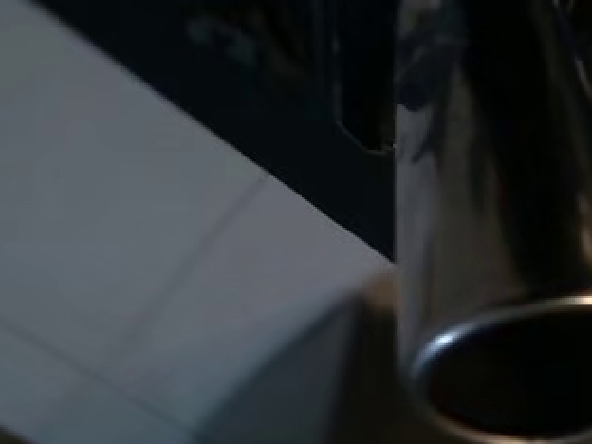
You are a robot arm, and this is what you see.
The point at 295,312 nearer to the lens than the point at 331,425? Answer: Nope
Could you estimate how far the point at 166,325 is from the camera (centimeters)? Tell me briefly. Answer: Somewhere near 102.3 cm.
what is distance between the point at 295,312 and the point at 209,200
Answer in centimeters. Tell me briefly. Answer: I'd say 19.0 cm.
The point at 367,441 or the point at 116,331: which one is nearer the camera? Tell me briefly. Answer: It's the point at 367,441.
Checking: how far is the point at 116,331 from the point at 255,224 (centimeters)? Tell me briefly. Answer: About 27.3 cm.
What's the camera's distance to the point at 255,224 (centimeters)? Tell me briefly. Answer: I'd estimate 91.2 cm.
